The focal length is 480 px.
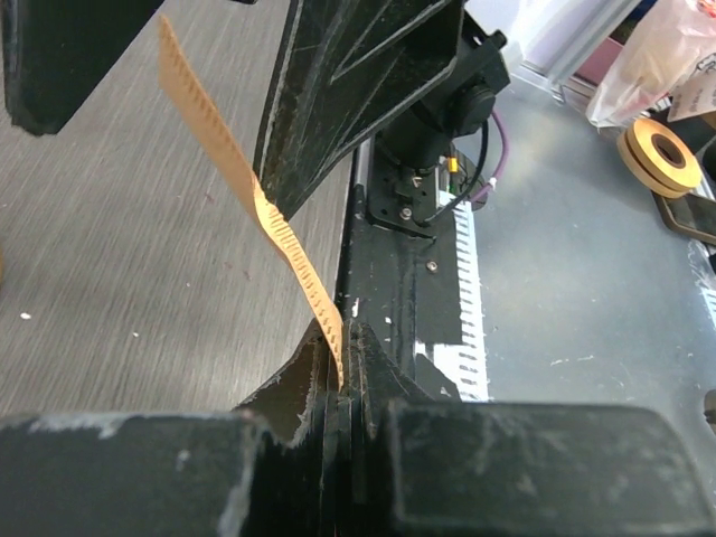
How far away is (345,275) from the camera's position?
0.398m

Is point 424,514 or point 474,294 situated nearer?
point 424,514

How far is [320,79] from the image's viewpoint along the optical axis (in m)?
0.111

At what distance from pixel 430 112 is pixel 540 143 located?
0.958 feet

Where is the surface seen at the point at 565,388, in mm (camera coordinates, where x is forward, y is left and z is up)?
(430, -184, -107)

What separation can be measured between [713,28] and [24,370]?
0.796 metres

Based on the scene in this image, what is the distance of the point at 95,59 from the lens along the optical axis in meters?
0.157

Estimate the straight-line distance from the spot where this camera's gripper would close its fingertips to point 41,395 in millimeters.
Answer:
215

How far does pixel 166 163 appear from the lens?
0.380 meters

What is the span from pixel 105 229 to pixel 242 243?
3.74 inches

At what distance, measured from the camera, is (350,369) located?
9.9 cm

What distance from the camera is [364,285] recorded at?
39.8 centimetres

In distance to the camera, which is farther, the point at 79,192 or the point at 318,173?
the point at 79,192

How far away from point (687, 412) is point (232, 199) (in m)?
0.481

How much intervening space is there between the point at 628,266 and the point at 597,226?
0.192 feet

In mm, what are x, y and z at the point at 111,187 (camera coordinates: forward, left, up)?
(349, 180, 59)

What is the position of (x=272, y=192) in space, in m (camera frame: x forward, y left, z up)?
(0.116, 0.021, 0.018)

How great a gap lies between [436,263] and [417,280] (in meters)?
0.030

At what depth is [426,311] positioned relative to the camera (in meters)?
0.408

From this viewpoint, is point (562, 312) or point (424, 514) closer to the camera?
point (424, 514)

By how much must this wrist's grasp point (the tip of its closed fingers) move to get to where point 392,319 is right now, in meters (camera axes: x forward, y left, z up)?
(0.243, -0.033, -0.022)

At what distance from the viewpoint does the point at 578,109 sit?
28.84 inches

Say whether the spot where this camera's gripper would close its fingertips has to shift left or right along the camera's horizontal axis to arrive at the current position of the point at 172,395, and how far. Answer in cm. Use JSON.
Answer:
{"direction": "left", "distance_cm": 10.9}

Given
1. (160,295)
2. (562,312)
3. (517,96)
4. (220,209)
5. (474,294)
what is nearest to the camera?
(160,295)

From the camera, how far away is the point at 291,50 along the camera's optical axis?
0.108m

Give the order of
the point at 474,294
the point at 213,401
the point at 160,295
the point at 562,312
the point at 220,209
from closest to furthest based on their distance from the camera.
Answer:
the point at 213,401
the point at 160,295
the point at 220,209
the point at 474,294
the point at 562,312

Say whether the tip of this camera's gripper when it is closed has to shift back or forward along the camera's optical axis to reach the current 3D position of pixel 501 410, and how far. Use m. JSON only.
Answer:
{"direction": "back", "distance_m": 0.115}
